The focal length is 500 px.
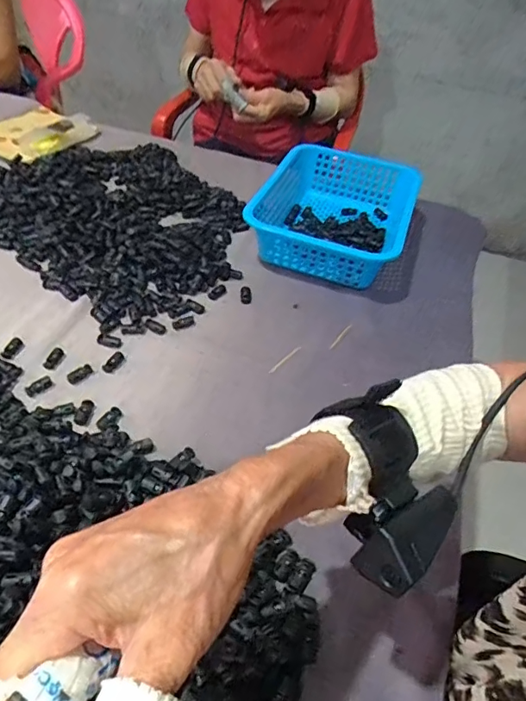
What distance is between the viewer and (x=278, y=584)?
0.409 meters

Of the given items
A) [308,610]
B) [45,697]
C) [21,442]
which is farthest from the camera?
[21,442]

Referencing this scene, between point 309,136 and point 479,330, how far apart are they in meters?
0.974

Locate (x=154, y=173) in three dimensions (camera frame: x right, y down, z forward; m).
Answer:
(-0.187, -0.307, 0.858)

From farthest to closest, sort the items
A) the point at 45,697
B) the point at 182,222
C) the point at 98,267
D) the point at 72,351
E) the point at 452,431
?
1. the point at 182,222
2. the point at 98,267
3. the point at 72,351
4. the point at 452,431
5. the point at 45,697

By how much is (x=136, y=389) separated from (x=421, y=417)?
0.346m

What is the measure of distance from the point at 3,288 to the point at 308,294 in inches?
16.03

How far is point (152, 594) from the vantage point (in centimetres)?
17.5

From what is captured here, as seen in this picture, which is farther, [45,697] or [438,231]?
[438,231]

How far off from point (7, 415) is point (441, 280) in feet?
2.398

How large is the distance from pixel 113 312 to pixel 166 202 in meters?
0.259

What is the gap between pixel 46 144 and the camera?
917 mm

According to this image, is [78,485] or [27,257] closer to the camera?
[78,485]

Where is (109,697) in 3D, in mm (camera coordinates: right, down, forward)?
(-50, 114, 162)

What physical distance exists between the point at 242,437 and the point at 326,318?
22.4 cm

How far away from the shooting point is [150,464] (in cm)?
46.6

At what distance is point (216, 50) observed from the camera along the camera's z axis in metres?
1.109

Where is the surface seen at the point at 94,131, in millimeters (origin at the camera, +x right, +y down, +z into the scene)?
(-329, -428, 966)

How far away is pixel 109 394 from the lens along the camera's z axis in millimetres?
535

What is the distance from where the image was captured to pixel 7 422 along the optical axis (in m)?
0.492

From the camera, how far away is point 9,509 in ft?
1.261

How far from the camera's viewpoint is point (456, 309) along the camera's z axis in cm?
78.3
